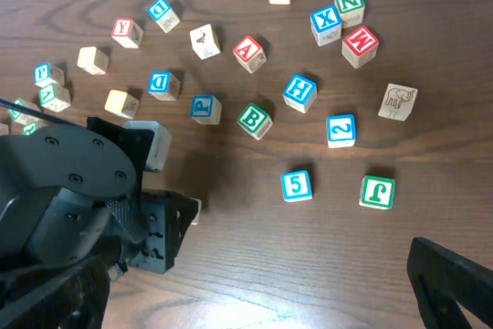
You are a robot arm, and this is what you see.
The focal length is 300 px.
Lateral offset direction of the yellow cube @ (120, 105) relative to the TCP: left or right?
left
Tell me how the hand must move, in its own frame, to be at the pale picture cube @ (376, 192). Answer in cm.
13.3cm right, then 8.4cm down, then 19.6cm forward
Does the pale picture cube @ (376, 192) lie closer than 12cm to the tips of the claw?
no
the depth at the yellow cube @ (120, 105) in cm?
41.6cm
